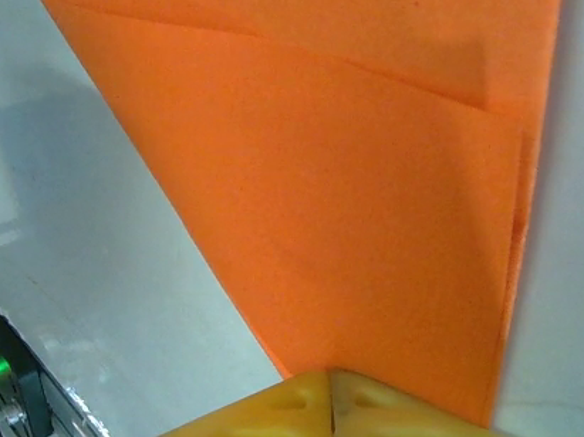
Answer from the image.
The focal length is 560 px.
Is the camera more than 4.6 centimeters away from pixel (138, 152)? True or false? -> True.
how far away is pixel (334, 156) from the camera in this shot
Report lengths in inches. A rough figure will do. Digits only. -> 3
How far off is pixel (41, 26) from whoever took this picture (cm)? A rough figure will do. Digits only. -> 13
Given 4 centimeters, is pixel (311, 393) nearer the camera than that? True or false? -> False.
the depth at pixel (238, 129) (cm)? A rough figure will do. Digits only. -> 9
